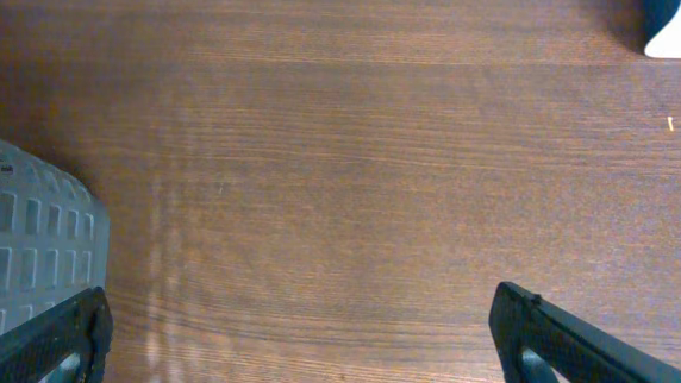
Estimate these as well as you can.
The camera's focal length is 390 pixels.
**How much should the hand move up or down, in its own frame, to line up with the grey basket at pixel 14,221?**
Down by 0.065 m

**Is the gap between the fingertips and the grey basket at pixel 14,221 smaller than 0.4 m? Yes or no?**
Yes

